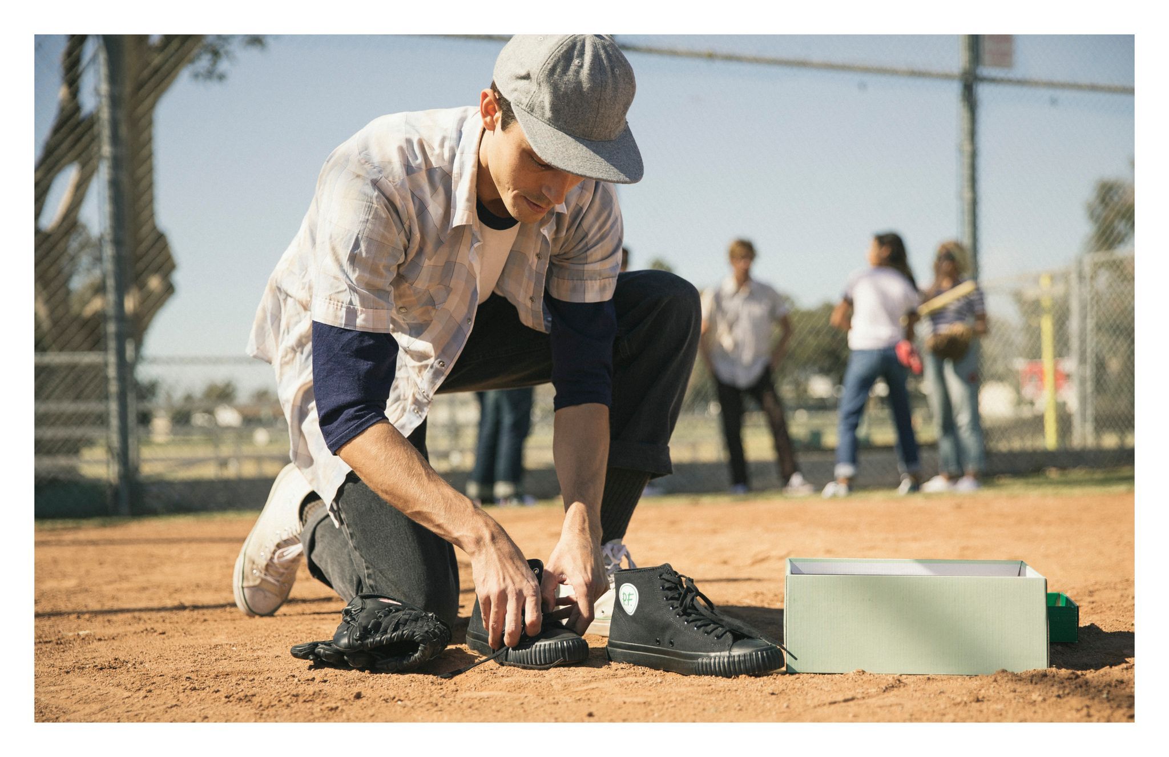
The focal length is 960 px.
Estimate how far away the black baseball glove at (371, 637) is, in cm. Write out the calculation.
Edges: (296, 645), (430, 660)
Real size across the line of sight: about 30.2 cm
Size in pixels = sqrt((430 - 296)^2 + (660 - 645)^2) = 135 px
Distance from the camera = focal length * real size / size in pixels = 960 * 30.2 / 135 = 214.8 cm
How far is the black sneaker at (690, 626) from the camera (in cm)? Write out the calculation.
Edges: (607, 640), (785, 659)
Real size across the line of sight: about 39.6 cm
Size in pixels = sqrt((785 - 607)^2 + (659 - 640)^2) = 179 px
Distance from the camera = focal length * real size / size in pixels = 960 * 39.6 / 179 = 212.4 cm
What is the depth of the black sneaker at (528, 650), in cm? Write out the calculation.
Edges: (540, 560), (442, 677)
Real size across the line of sight: about 34.0 cm
Size in pixels = sqrt((540 - 442)^2 + (677 - 560)^2) = 153 px
Distance from the camera = focal length * real size / size in pixels = 960 * 34.0 / 153 = 213.3 cm
